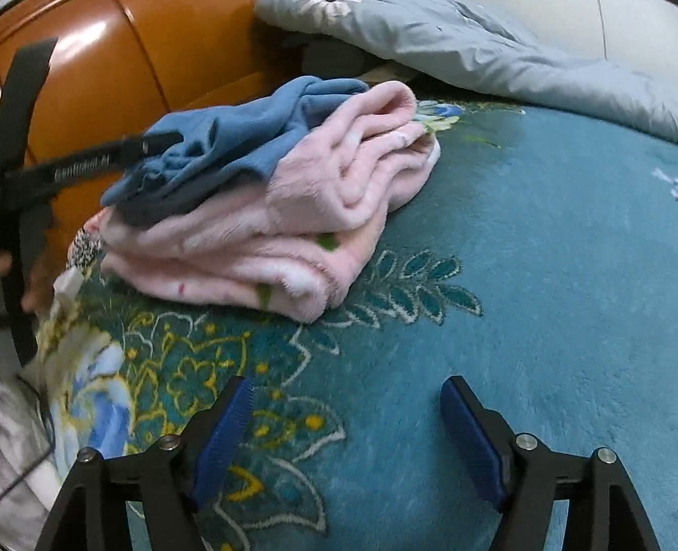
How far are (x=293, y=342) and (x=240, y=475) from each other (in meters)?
0.080

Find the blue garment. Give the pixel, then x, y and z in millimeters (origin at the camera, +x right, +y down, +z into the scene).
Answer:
(225,136), at (-59, -73, 140)

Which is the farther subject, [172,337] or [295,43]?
[295,43]

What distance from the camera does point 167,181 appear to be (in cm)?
16.0

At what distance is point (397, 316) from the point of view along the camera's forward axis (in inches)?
6.67

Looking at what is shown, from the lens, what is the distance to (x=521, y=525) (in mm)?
40

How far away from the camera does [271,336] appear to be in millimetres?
178

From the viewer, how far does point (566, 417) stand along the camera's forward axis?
100 millimetres

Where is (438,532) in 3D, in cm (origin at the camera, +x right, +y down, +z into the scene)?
(3.9, 10.0, 8.3)

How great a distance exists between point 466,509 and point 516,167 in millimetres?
307

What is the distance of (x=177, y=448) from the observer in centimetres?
6.8

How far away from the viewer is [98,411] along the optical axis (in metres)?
0.154

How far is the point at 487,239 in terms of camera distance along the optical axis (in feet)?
0.657

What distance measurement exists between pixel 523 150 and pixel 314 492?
1.248 ft

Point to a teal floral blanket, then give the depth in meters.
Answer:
(570, 307), 0.141 meters

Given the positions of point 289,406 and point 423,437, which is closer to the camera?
point 423,437

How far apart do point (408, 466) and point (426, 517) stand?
25mm

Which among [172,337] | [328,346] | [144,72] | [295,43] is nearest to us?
[328,346]

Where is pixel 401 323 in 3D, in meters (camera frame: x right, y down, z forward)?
(0.035, 0.026, 0.165)
